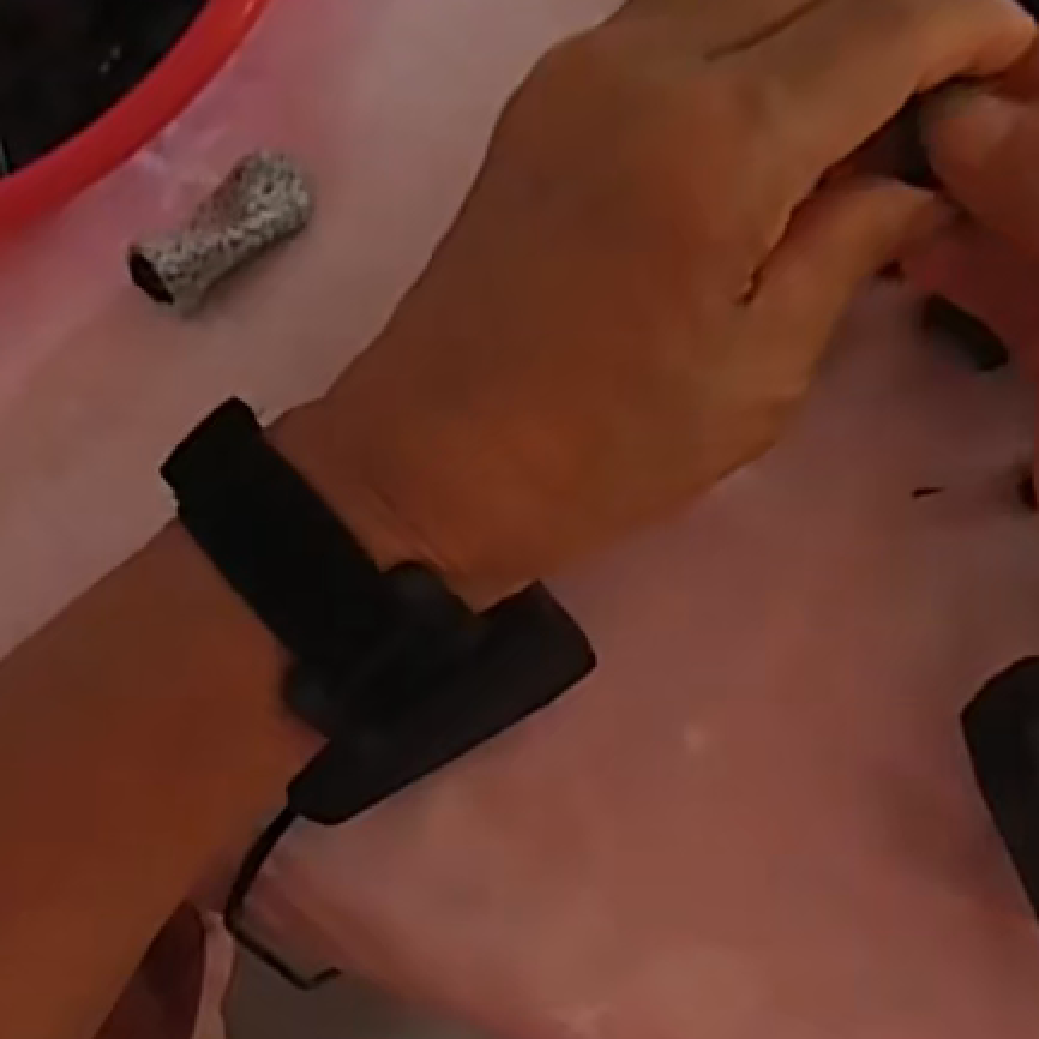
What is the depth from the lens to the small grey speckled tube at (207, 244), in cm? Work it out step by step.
Edge pixels: (142, 293), (302, 173)
Real span across the line of sight: about 4.9 cm
Span in pixels = sqrt((302 - 142)^2 + (293 - 173)^2) = 200 px
Focal length: about 1390 px
Depth = focal length * real span / span in pixels = 1390 * 4.9 / 200 = 34.1 cm
